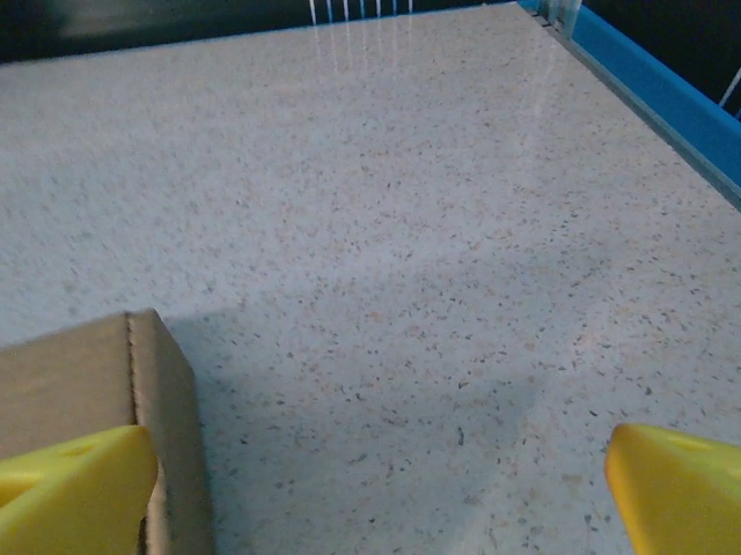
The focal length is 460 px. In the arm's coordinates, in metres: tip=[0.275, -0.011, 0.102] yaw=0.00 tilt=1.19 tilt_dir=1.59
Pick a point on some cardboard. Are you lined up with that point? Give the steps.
Cardboard: at (117, 370)
Spot straight below the gripper: (387, 549)
Error right in the image ≈ -0.095 m
Error up in the image ≈ 0.048 m
Image right, in the arm's axes = (cos(yaw), sin(yaw)) = (cos(0.00), sin(0.00)) = (1.000, 0.000)
Image up, in the arm's axes = (-sin(yaw), cos(yaw)) = (0.000, 1.000)
Move = error right * image right + error up * image up = -0.095 * (1.000, 0.000) + 0.048 * (0.000, 1.000) = (-0.095, 0.048) m
Goal = tip + move = (0.275, -0.011) + (-0.095, 0.048) = (0.180, 0.037) m
Length of the move = sqrt((-0.095)^2 + 0.048^2) = 0.106 m
Lined up (within 0.02 m)? 0.106 >= 0.02, so no
